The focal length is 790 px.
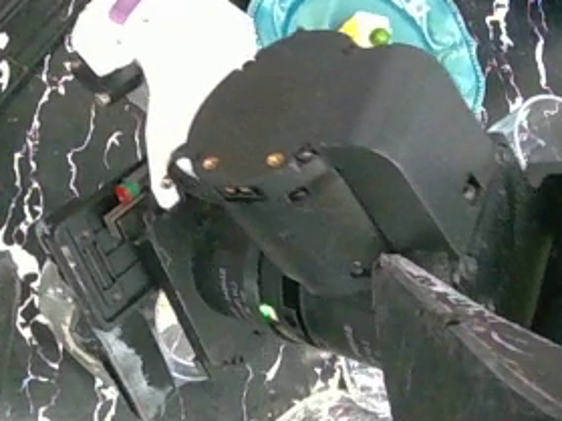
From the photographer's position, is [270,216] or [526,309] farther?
[526,309]

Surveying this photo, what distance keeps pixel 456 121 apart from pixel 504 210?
0.036 m

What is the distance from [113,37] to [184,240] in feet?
0.267

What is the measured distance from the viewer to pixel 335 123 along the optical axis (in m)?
0.189

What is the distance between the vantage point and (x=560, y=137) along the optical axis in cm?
59.1

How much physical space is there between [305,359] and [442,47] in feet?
0.938

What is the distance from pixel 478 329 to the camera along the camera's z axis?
0.108m

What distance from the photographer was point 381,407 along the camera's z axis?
0.545 m

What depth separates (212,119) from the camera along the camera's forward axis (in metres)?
0.217

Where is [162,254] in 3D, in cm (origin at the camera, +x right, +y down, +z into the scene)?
(-4.5, 1.6, 29.3)

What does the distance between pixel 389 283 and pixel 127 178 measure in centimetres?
17.4

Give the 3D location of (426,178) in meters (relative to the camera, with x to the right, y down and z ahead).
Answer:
(0.034, -0.008, 0.192)

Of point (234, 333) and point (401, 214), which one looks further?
point (234, 333)

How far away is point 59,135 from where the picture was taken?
0.496 meters

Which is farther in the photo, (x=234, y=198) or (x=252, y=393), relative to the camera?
(x=252, y=393)

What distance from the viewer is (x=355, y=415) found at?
0.534 meters

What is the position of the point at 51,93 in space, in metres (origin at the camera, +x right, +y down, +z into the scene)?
(-0.151, -0.077, 0.503)

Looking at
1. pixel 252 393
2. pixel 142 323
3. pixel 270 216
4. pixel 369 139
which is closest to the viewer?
pixel 369 139

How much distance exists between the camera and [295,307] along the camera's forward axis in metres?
0.269

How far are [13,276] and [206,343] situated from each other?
0.569 ft

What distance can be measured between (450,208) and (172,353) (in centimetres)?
17.1

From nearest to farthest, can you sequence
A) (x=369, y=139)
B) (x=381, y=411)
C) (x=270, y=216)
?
(x=369, y=139) → (x=270, y=216) → (x=381, y=411)

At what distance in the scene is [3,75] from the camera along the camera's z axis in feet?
1.610
